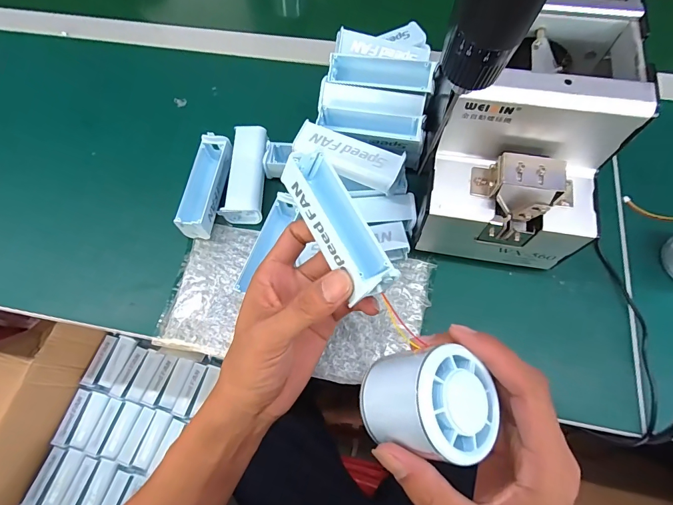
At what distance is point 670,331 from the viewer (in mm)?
334

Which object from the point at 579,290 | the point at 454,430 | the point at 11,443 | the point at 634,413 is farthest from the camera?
the point at 11,443

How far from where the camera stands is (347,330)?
0.324m

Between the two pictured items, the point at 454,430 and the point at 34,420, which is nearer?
the point at 454,430

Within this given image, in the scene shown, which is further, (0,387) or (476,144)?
(0,387)

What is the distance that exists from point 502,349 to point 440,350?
34mm

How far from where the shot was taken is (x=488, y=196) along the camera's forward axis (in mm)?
282

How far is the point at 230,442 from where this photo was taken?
0.858 feet

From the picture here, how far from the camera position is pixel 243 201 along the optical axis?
1.184 ft

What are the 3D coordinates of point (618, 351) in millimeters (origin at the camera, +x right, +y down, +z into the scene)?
(235, 83, 310)

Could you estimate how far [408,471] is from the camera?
192mm

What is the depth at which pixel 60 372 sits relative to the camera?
68.9 cm

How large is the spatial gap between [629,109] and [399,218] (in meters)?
0.175

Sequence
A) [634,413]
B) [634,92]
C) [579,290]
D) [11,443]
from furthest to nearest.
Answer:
[11,443] → [579,290] → [634,413] → [634,92]

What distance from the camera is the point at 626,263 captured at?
1.113ft

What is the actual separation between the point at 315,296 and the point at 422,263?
0.154 m

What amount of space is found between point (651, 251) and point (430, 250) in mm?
205

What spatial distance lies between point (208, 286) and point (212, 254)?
31 millimetres

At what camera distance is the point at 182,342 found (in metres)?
0.328

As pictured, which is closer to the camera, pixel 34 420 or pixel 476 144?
pixel 476 144

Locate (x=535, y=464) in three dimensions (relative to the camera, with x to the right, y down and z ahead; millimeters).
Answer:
(101, 107, 188)

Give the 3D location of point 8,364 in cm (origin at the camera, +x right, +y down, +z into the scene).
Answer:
(-57.9, 19.8, 65.7)

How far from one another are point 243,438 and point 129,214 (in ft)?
1.976
